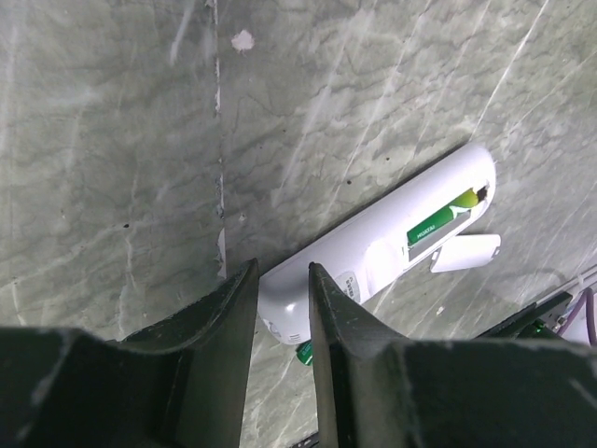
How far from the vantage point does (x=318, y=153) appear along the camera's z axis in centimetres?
14.5

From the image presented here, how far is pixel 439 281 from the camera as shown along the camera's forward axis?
25.7cm

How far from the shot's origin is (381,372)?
0.04 m

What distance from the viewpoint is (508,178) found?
24.0 cm

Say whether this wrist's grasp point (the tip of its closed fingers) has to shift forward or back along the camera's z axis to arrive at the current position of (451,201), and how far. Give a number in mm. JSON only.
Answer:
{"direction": "forward", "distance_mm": 35}

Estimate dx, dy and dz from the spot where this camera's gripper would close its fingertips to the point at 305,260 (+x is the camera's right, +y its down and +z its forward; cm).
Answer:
(0.9, -0.3, 0.9)

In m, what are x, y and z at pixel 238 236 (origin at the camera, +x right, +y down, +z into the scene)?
(-0.023, 0.004, 0.143)

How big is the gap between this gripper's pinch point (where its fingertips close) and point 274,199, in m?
0.03

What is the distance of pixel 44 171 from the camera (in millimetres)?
98

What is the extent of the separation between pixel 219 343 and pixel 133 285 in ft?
0.21

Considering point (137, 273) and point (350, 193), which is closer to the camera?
point (137, 273)

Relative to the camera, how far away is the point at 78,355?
34 millimetres

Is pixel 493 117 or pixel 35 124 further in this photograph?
pixel 493 117

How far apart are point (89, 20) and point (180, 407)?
9.1cm

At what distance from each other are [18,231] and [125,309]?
4.5 cm

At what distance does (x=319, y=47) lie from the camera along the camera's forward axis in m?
0.12

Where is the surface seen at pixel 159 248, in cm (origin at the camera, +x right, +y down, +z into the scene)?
(-4.8, 0.8, 12.7)

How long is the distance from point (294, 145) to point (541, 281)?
0.38m

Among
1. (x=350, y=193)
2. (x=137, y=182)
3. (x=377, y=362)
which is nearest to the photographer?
(x=377, y=362)

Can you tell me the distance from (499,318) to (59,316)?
38.7 cm

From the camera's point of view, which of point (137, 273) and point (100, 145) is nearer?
point (100, 145)

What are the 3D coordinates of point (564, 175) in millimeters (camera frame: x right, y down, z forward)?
(213, -40, 288)

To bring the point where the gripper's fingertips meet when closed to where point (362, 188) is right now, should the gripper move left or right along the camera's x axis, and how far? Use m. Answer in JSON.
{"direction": "right", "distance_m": 0.036}

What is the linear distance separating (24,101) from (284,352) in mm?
158

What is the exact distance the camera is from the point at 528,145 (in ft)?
0.76

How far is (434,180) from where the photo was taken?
0.585ft

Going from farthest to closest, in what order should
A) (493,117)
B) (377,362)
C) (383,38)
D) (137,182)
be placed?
(493,117)
(383,38)
(137,182)
(377,362)
